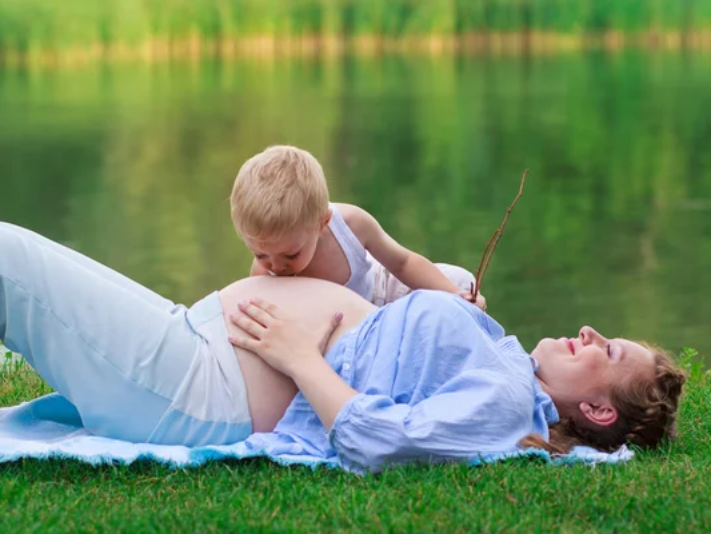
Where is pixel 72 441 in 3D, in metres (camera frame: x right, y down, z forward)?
(-0.85, 0.52, 6.97)

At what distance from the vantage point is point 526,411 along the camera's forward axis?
7026mm

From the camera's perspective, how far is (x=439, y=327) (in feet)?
23.1

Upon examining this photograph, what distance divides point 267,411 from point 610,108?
125ft

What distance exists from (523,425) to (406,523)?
1215 mm

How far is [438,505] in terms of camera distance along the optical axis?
20.4 feet

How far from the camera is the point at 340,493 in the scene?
646cm

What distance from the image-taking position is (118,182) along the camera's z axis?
31790 mm

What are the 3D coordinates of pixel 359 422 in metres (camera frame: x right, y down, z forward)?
(0.01, 0.45, 6.68)

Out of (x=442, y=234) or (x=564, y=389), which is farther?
(x=442, y=234)

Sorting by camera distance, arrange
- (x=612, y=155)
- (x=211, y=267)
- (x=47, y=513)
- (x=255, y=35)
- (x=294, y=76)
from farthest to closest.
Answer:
(x=255, y=35) → (x=294, y=76) → (x=612, y=155) → (x=211, y=267) → (x=47, y=513)

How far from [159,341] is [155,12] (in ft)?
184

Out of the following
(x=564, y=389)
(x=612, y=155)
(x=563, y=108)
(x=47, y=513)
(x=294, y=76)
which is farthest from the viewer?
(x=294, y=76)

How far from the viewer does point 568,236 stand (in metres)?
24.6

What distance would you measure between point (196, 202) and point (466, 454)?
2238cm

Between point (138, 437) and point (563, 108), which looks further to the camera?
point (563, 108)

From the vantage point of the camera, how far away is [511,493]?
6421mm

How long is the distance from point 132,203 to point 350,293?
21.4 meters

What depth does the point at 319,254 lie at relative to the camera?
7.94m

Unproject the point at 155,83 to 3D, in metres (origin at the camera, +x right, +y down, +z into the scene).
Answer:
(-4.85, -4.45, 56.04)

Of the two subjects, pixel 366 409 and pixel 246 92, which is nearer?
pixel 366 409

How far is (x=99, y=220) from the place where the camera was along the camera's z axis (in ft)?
88.2

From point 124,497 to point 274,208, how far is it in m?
1.00
